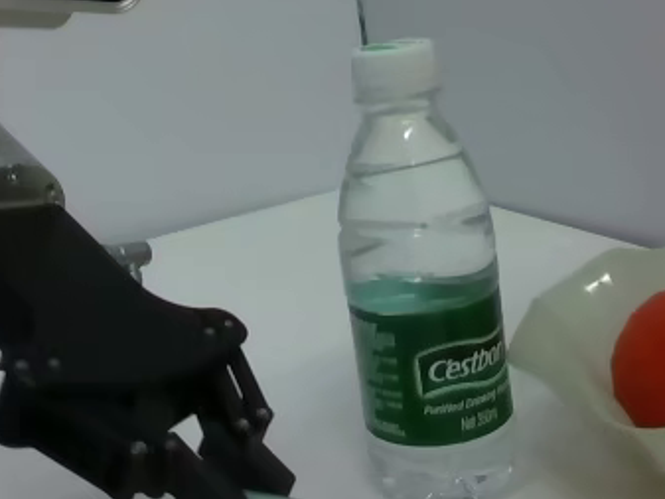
Input: What's the distance from my viewpoint to the bottle at (425, 306)? Give it in m.
Output: 0.438 m.
Input: Between the bottle at (425, 306) and the spot at (10, 283), what's the distance? Give it in m.
Output: 0.150 m.
Input: The spot at (186, 129) or the plate at (585, 326): which one is farther away from the camera?
Output: The spot at (186, 129).
Input: hey which is further back, the spot at (77, 482) or the spot at (452, 427)
Output: The spot at (77, 482).
